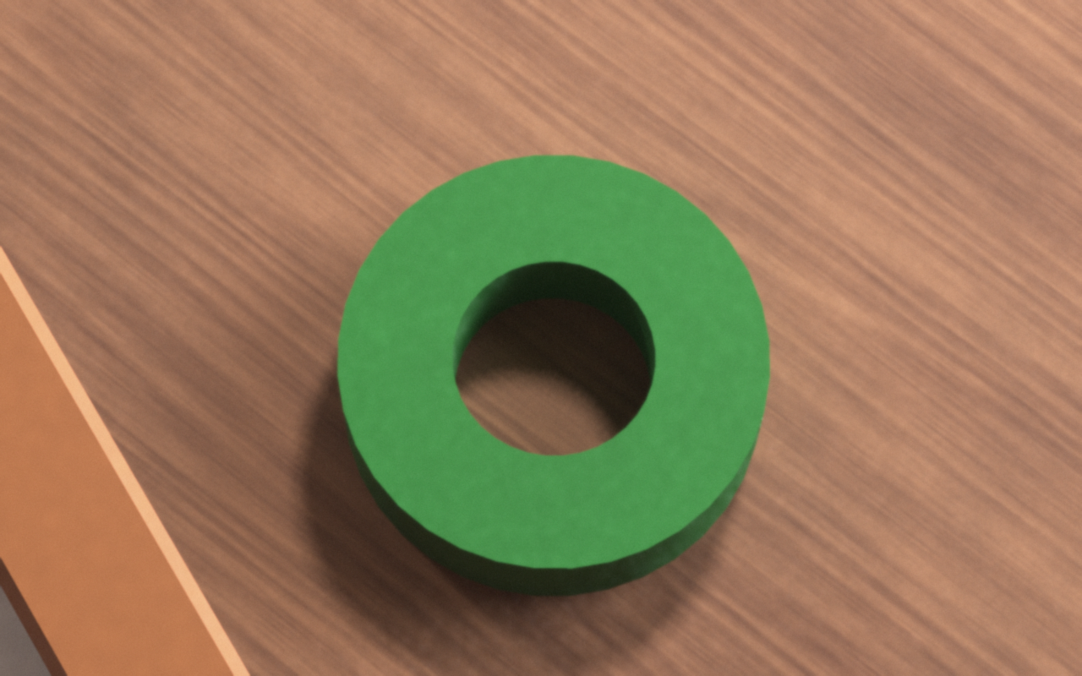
farther item, the point at (95, 397) vs the point at (13, 614): point at (95, 397)
estimated 3D distance, the point at (469, 583) to the point at (13, 614) (centimetres): 29.7
depth reading for the point at (469, 583) (centimetres): 55.4
the point at (869, 158) range from camera (centimetres): 57.6
Distance (the point at (168, 521), the point at (1025, 29)) (centimetres): 16.5
depth to the point at (631, 459) (centimetres): 54.1
the point at (1025, 29) depth (from camera) (centimetres): 58.3
